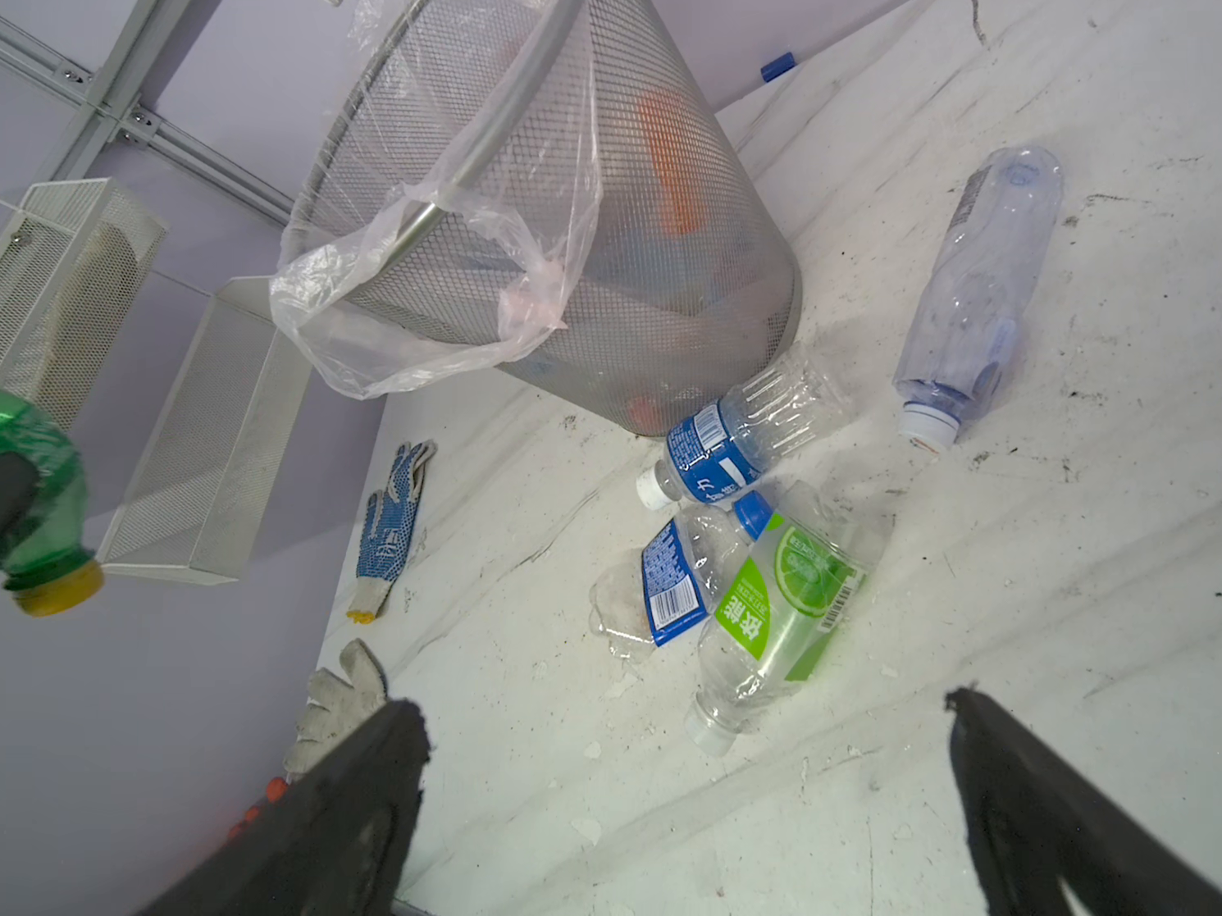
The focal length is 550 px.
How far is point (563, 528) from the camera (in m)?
0.523
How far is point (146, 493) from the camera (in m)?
0.612
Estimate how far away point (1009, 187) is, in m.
0.334
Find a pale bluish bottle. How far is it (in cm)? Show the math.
Pixel: (959, 347)
Edges: (923, 447), (1032, 146)
Span in the image = sqrt((1032 - 923)^2 + (447 - 146)^2) = 320 px
True span: about 18.7 cm
Depth = focal length * true span / span in the image = 550 * 18.7 / 320 = 32.1 cm
